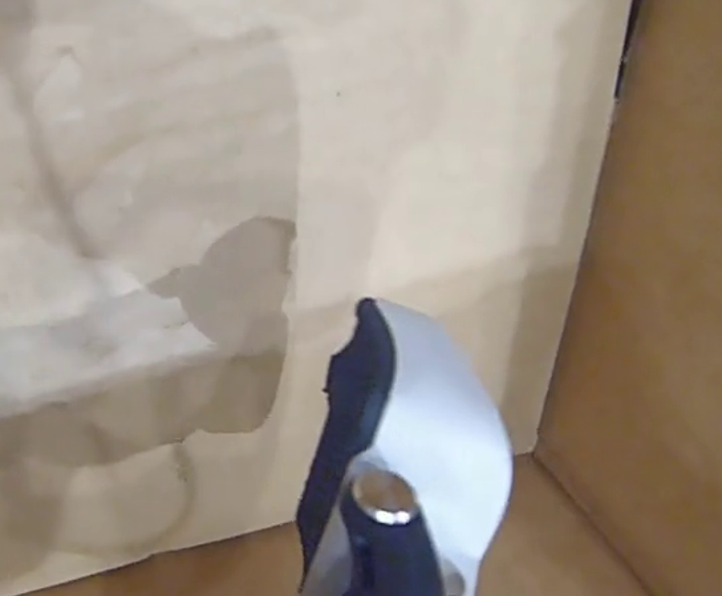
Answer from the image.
### Is the surface at (527, 270) at less than 27 centimetres from the camera?
Yes

### Is the surface at (652, 291) at less than 8.8 centimetres from the camera?
No

### Is the surface at (511, 592) at less than 40 centimetres from the camera?
Yes

### Is the surface at (333, 230) at less than 40 centimetres from the camera?
Yes

### Is the surface at (102, 235) at less than 5 centimetres from the camera?
No

### Is the surface at (77, 594) at less than 40 centimetres from the camera?
Yes

### What distance separates the surface at (649, 150) from the camera?
Approx. 18.2 centimetres

### how far apart the surface at (527, 270) and the surface at (333, 230)
Approx. 6.5 centimetres

